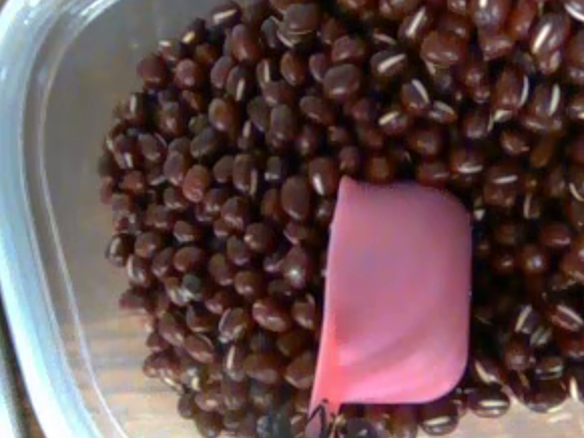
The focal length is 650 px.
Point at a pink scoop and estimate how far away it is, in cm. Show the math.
Pixel: (398, 286)
Opposite edges: (386, 403), (411, 185)
Apparent span = √((411 - 386)² + (403 - 185)²) = 219 px
Physical span ≈ 3.6 cm
Distance from the camera = focal length · physical span / apparent span = 650 · 3.6 / 219 = 10.7 cm
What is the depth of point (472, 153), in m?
0.109
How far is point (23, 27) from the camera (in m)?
0.125
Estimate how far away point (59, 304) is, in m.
0.140
